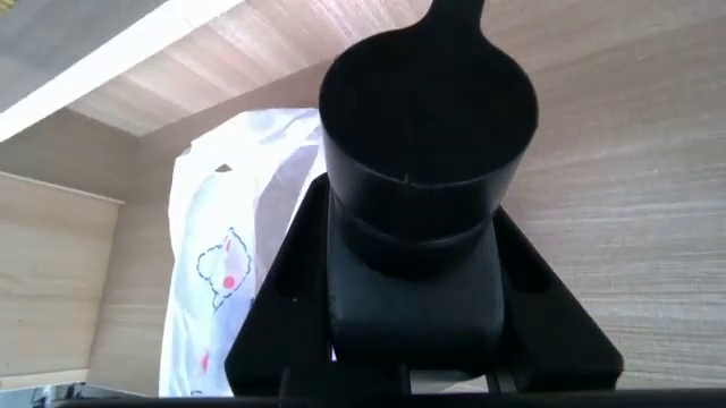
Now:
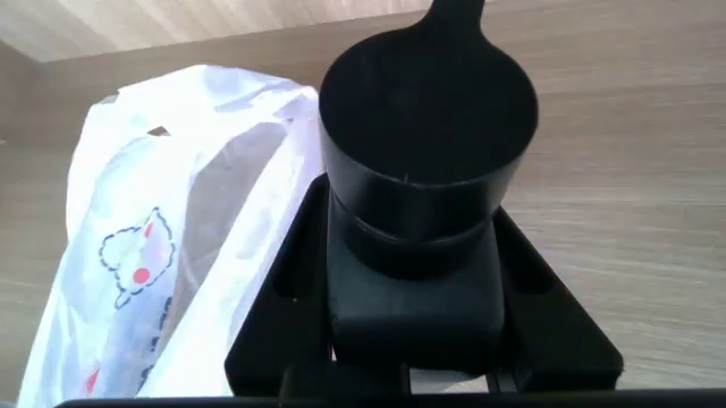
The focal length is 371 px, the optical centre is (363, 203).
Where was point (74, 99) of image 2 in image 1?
[166, 157]
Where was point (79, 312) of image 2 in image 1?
[190, 313]
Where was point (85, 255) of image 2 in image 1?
[187, 270]
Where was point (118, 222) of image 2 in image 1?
[206, 243]
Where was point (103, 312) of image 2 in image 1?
[206, 311]
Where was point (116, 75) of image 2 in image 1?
[191, 133]
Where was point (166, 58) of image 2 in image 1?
[225, 111]
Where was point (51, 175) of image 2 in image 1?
[157, 220]
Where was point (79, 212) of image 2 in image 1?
[180, 237]
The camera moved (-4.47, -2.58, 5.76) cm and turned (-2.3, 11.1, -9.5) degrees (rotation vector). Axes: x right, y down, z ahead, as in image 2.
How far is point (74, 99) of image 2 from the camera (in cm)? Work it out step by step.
In image 1: (166, 157)
Lens distortion: small
Without the rotation = (166, 157) rotated by (2.3, -11.1, 9.5) degrees = (74, 91)
Shift in y = 91 - 99 = -8 px, too small to triangulate
Depth by eye: about 52.9 cm
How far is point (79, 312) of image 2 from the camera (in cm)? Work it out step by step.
In image 1: (190, 313)
Lens distortion: small
Without the rotation = (190, 313) rotated by (2.3, -11.1, 9.5) degrees = (78, 270)
Shift in y = 270 - 312 = -42 px
Pixels from centre = 270 - 203 = 67 px
Depth = (focal length * move down - pixels from centre * move ahead) / shift = (371 * (-2.58) - 67 * 5.76) / (-42) = (-957.18 - 385.92) / (-42) = -1343.1 / (-42) = 32.0 cm
